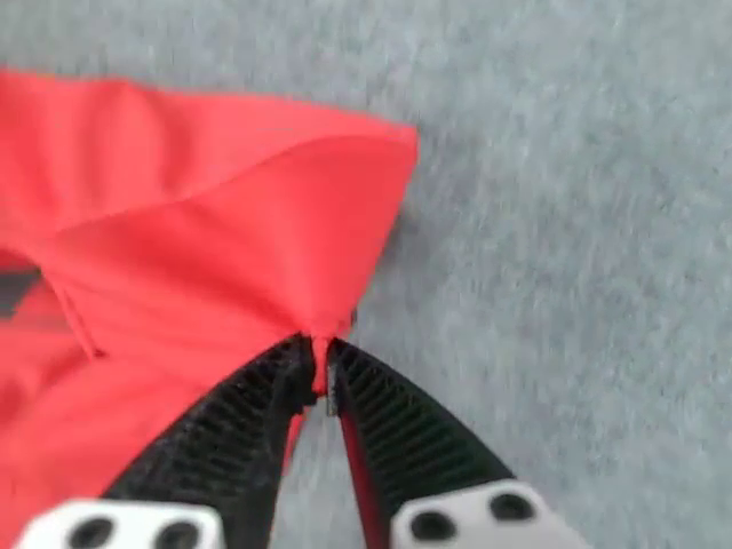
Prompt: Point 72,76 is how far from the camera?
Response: 24.4 centimetres.

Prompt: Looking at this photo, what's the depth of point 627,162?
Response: It's 27.8 centimetres away.

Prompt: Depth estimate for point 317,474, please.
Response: 26.5 centimetres from the camera.

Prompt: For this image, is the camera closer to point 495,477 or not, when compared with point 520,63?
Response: Yes

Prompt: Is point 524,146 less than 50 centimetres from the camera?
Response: Yes

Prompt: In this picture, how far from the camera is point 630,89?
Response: Somewhere near 27.7 centimetres.

